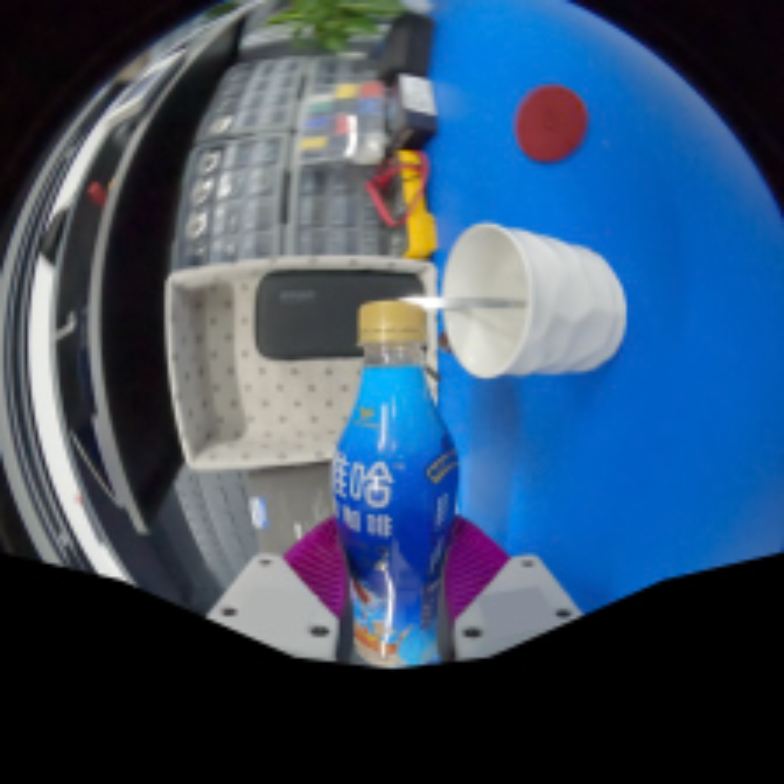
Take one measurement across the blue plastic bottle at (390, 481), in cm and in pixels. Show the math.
Real span ≈ 4.2 cm
Opposite edges: (334, 481), (456, 481)
Span in pixels = 456 - 334 = 122 px
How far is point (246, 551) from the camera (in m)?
0.641
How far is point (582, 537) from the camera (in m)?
0.184
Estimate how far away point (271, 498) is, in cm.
41.4
